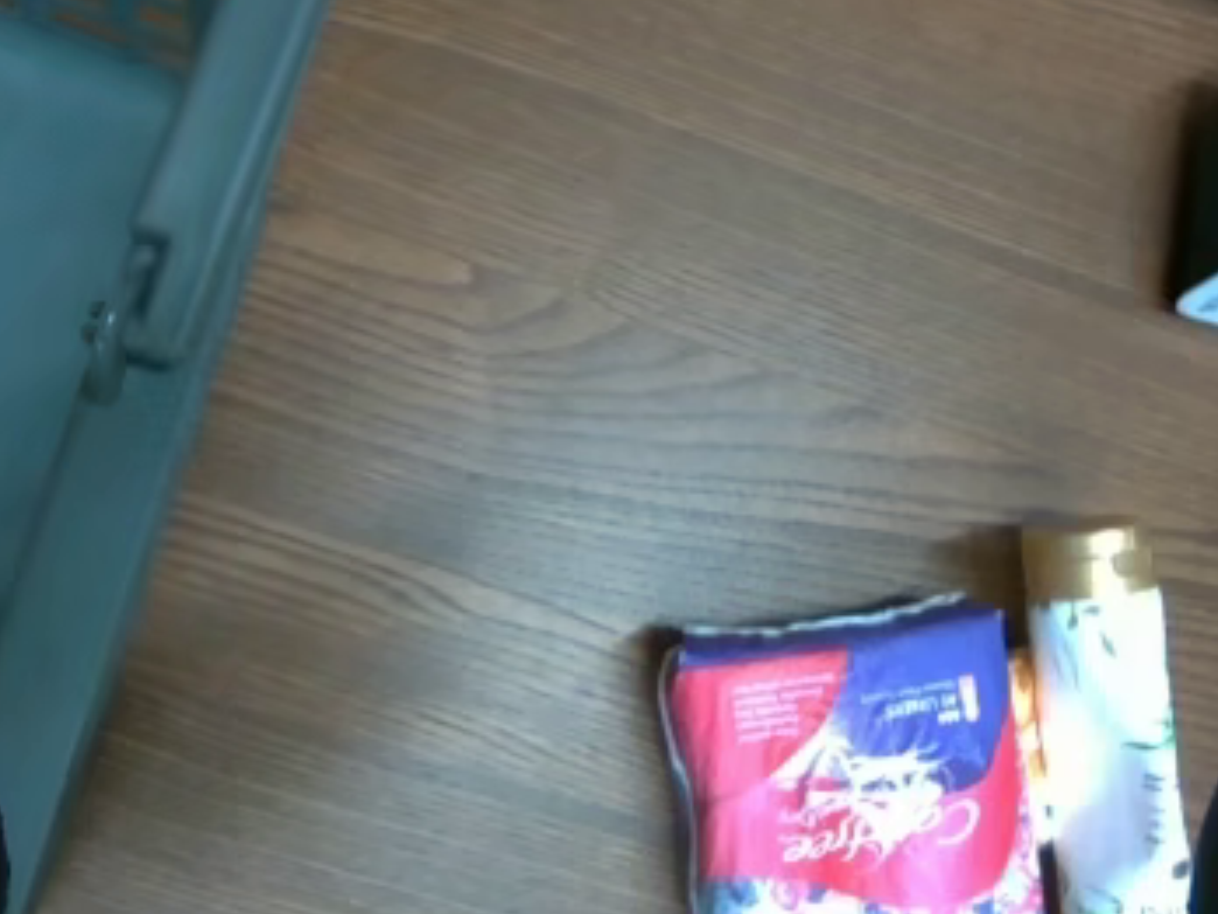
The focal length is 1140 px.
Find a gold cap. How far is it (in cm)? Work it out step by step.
Pixel: (1083, 555)
Edges: (1023, 566), (1145, 553)
Size in the image = sqrt((1145 - 1023)**2 + (566 - 553)**2) = 123 px
Physical size ~ 4.6 cm
Distance = focal length * physical size / size in the image = 1140 * 4.6 / 123 = 42.6 cm
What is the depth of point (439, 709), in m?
0.445
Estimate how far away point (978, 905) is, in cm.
41.6
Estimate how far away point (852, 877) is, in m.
0.407
